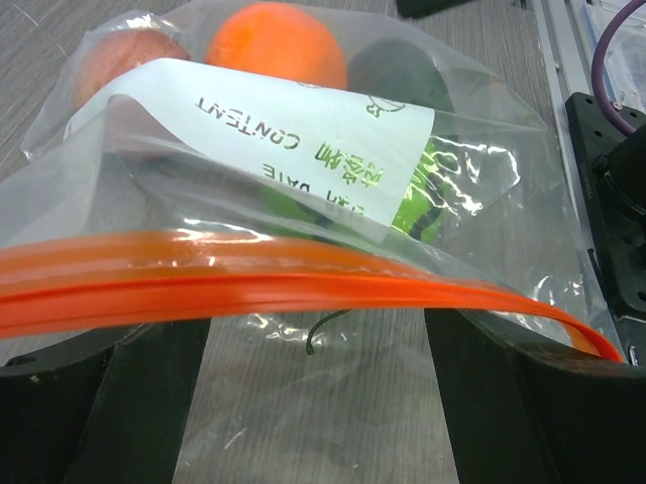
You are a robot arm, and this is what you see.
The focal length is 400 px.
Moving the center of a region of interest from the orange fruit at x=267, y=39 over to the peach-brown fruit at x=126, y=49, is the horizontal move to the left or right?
Left.
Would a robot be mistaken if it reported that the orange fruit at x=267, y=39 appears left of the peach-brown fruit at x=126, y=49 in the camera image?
Yes.
